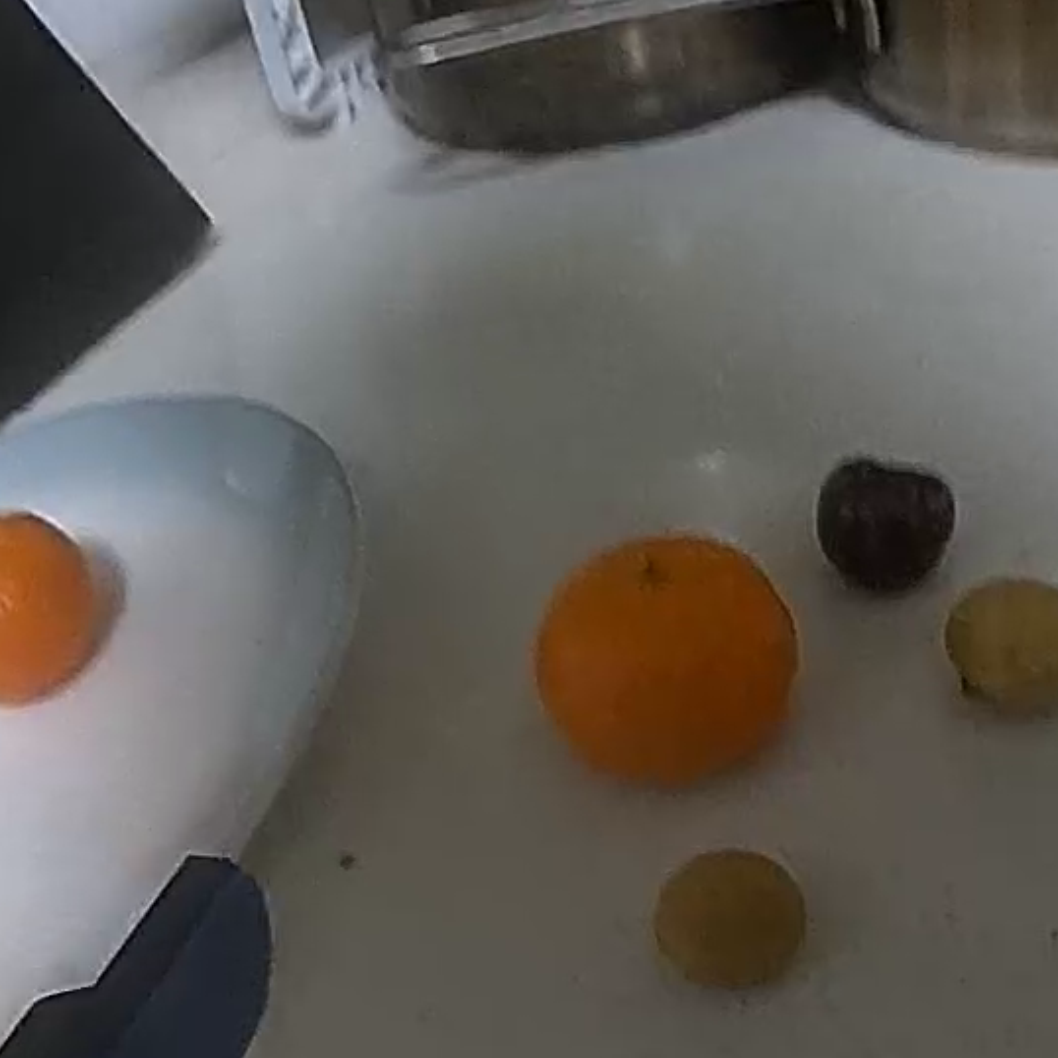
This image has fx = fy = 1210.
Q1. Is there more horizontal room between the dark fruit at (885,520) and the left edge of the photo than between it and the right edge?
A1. Yes.

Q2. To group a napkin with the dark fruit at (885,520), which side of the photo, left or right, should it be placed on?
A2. Right.

